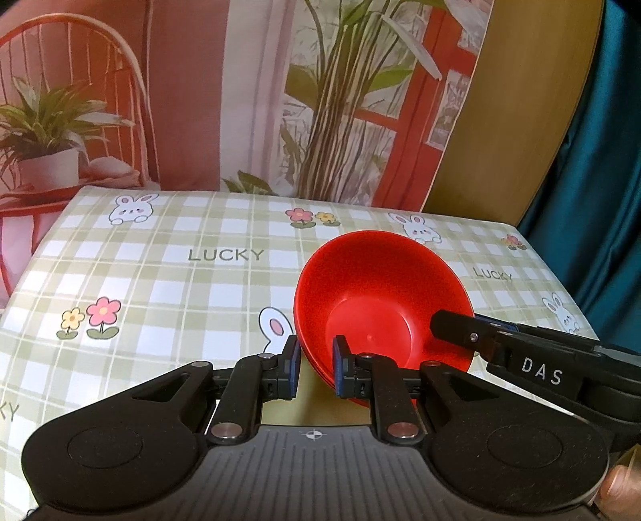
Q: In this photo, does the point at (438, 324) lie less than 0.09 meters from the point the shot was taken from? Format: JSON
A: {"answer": false}
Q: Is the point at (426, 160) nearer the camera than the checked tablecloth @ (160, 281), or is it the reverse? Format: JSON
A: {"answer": "checked tablecloth @ (160, 281)"}
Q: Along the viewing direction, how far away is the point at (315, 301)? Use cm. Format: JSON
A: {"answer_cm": 19.1}
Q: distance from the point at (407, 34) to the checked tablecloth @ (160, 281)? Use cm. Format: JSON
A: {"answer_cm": 45.2}
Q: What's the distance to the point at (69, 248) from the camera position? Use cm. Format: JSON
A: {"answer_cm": 28.6}
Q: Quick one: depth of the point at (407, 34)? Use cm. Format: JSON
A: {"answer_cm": 31.1}
